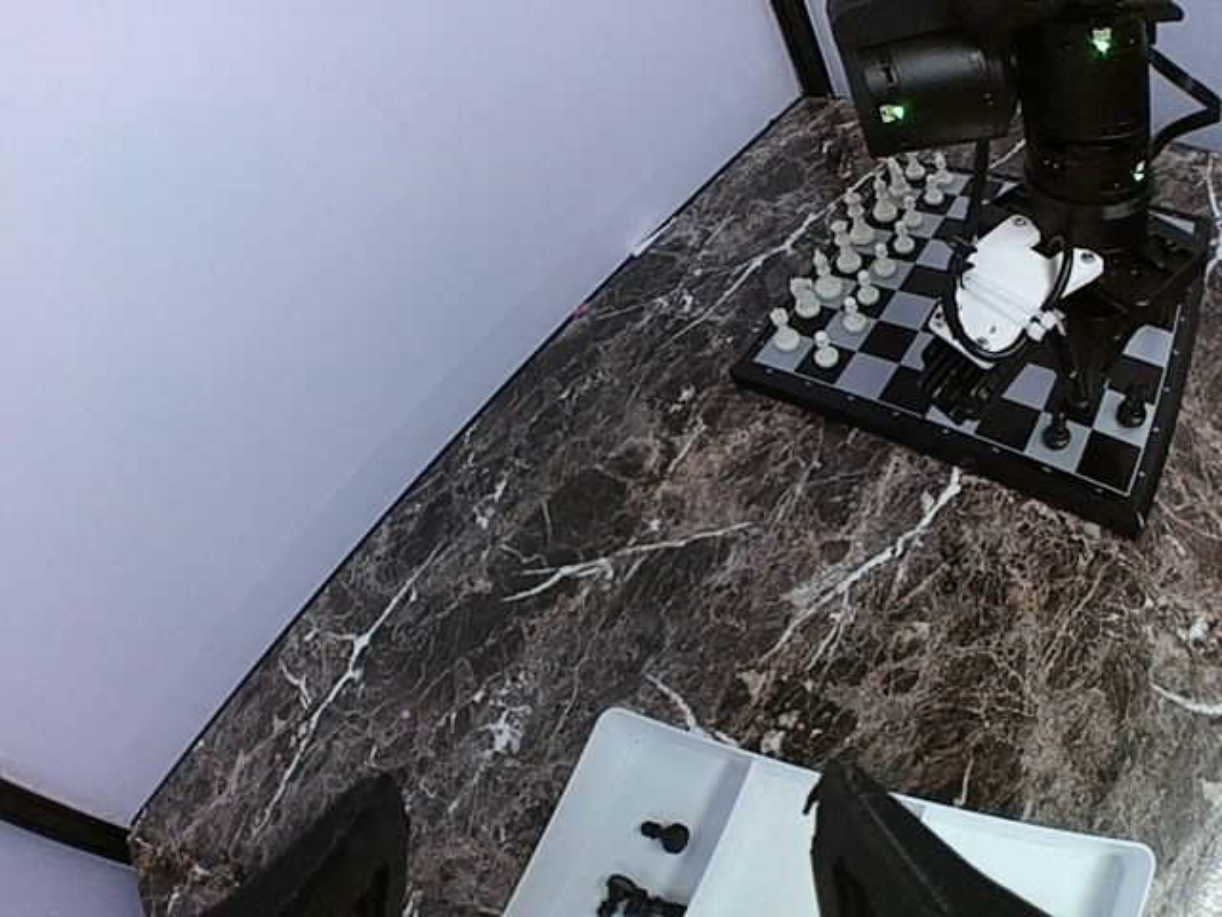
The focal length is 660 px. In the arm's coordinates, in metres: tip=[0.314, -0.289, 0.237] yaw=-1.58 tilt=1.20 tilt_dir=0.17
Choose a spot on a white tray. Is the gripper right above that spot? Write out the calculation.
White tray: pixel (642, 772)
Where the gripper would land: (818, 882)
Gap right in the picture ≈ -0.083 m
Gap up in the picture ≈ 0.069 m
Picture right, in the arm's axes = (cos(yaw), sin(yaw)) = (cos(-1.58), sin(-1.58)) = (-0.009, -1.000)
Picture up, in the arm's axes = (-sin(yaw), cos(yaw)) = (1.000, -0.009)
Move = gap right × picture right + gap up × picture up = -0.083 × (-0.009, -1.000) + 0.069 × (1.000, -0.009) = (0.070, 0.082) m
Goal = tip + move = (0.314, -0.289) + (0.070, 0.082) = (0.384, -0.207) m
Distance to move = √(0.070² + 0.082²) = 0.108 m
Lined up (within 0.02 m)? 0.108 ≥ 0.02, so no
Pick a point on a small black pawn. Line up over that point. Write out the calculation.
Small black pawn: pixel (673, 835)
Where the gripper would land: (818, 882)
Gap right in the picture ≈ -0.065 m
Gap up in the picture ≈ 0.031 m
Picture right, in the arm's axes = (cos(yaw), sin(yaw)) = (cos(-1.58), sin(-1.58)) = (-0.009, -1.000)
Picture up, in the arm's axes = (-sin(yaw), cos(yaw)) = (1.000, -0.009)
Move = gap right × picture right + gap up × picture up = -0.065 × (-0.009, -1.000) + 0.031 × (1.000, -0.009) = (0.032, 0.065) m
Goal = tip + move = (0.314, -0.289) + (0.032, 0.065) = (0.346, -0.224) m
Distance to move = √(0.032² + 0.065²) = 0.072 m
Lined up already (within 0.02 m)? 0.072 ≥ 0.02, so no
